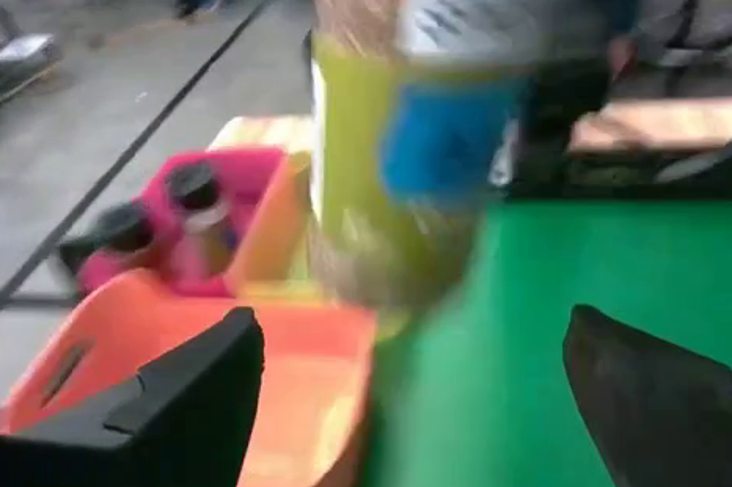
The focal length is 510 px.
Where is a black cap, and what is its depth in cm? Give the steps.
Position in the image: (192, 183)
Endpoints: (168, 193), (217, 181)
Span in pixels = √((217 - 168)² + (193 - 181)²) = 50 px
Real span ≈ 3.9 cm
Distance = focal length · real span / span in pixels = 510 · 3.9 / 50 = 39.8 cm
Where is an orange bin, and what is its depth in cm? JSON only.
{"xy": [132, 319], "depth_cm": 36.9}
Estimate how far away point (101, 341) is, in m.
0.35
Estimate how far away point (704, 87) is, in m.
2.11
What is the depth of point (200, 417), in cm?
7.3
